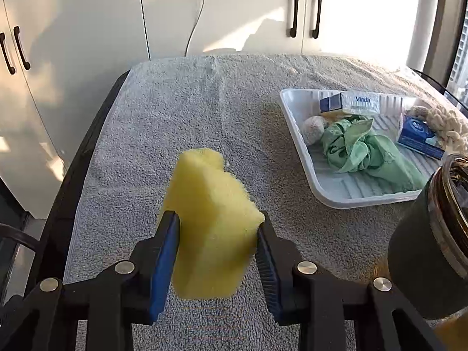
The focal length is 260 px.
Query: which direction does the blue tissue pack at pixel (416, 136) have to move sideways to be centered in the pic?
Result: left
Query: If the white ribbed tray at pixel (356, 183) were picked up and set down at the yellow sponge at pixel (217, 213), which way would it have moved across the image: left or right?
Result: left
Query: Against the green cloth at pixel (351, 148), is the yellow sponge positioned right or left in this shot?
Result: left
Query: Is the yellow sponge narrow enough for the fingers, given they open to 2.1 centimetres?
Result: no
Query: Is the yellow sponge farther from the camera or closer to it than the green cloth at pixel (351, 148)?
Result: closer
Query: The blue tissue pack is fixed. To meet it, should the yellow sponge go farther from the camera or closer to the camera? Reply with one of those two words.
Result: farther
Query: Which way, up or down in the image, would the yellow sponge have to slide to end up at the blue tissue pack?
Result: up
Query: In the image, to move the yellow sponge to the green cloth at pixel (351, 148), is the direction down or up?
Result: up
